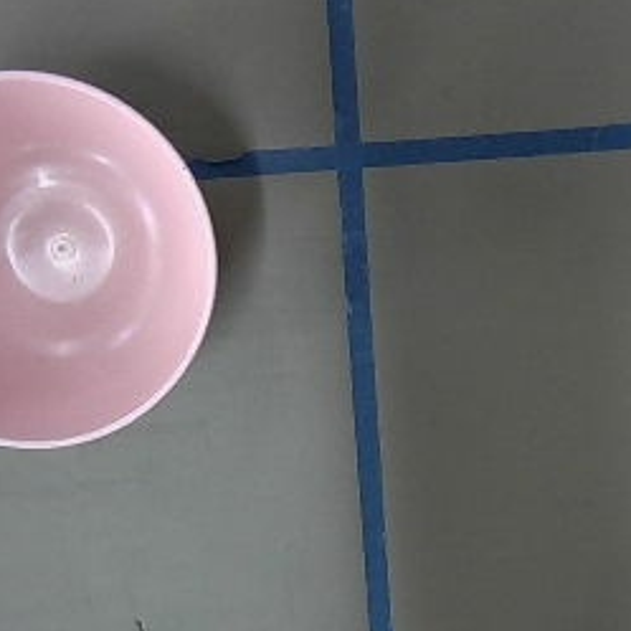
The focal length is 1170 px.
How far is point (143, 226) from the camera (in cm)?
45.8
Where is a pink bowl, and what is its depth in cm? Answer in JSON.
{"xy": [26, 236], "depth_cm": 46.1}
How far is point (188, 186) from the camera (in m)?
0.42
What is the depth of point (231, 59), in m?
0.46
